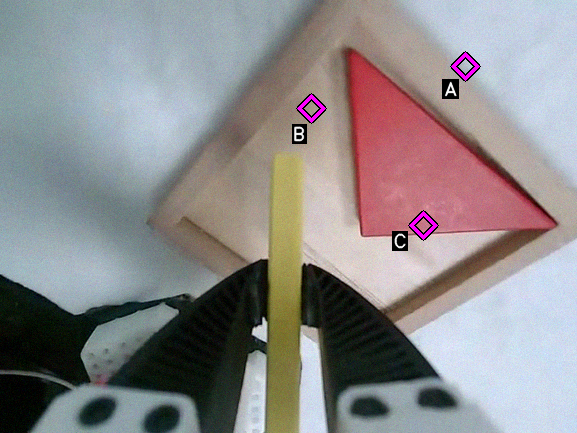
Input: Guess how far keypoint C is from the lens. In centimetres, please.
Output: 15.1 cm.
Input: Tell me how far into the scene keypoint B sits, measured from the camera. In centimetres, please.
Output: 14.0 cm.
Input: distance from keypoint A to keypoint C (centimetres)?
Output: 5.6 cm.
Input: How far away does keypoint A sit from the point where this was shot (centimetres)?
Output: 12.8 cm.
